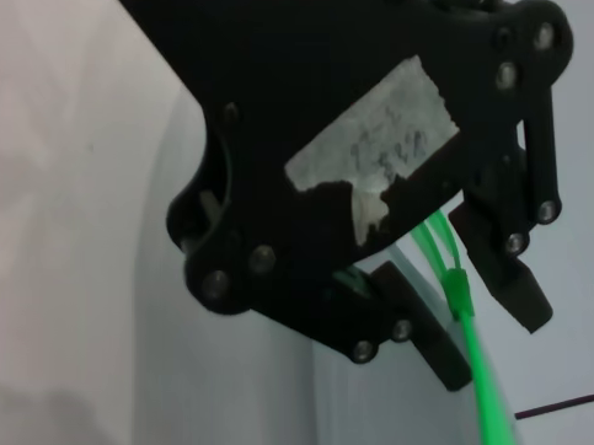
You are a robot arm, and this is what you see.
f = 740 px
Is the separation between pixel (79, 425) and the camera under 5 inches? Reply YES or NO.
NO

How far is pixel (315, 382) located from pixel (354, 391)? (Unit: inches) Digits only.
1.5

How far apart are pixel (573, 341) and pixel (338, 417) in real space, point to point? (Unit: inches) Digits only.
5.3

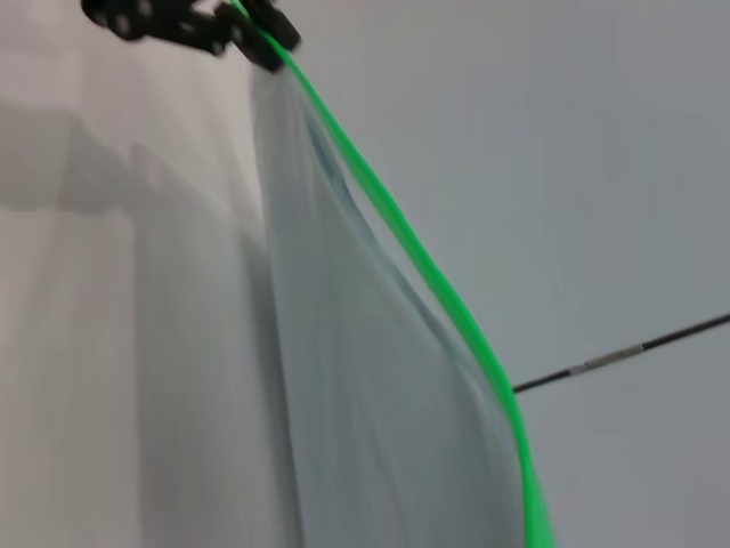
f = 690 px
Is the separation between pixel (216, 199) and the camera under 20 inches? Reply YES or NO.
YES

How far is pixel (50, 462) located from pixel (157, 71)? (Unit: inches) Digits only.
9.3

How far apart are pixel (112, 365) and pixel (216, 199) in real space, point to point? (Unit: inches) Digits only.
5.1

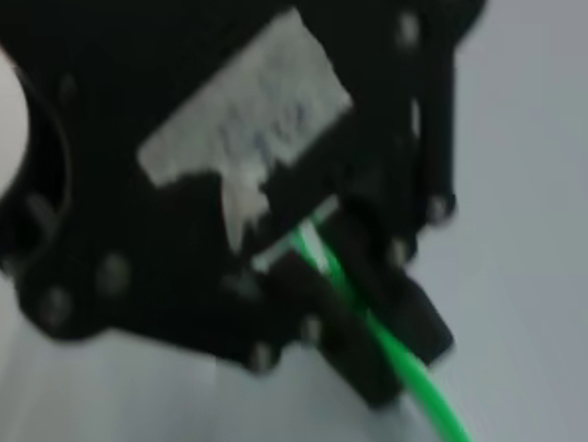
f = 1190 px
Is the separation between pixel (553, 92) and the camera under 40 inches? Reply YES or NO.
YES

How far is pixel (553, 92) located from pixel (575, 326)? (Unit: inches) Digits only.
3.7

How far apart are pixel (509, 179) and pixel (14, 357) in real space, point to point? (Unit: inches) Digits only.
8.2

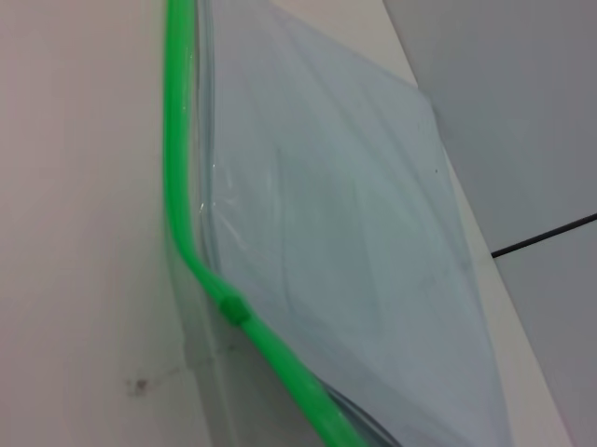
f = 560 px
Is the separation between the small green slider at (233, 309) and the camera under 16 inches? Reply YES or NO.
YES

How far is the small green slider at (233, 309) located from pixel (131, 141)? (Unit: inches) Digits only.
3.3

How far apart are pixel (176, 77) and pixel (498, 223) in real space, point to point? (Unit: inches) Digits only.
10.2

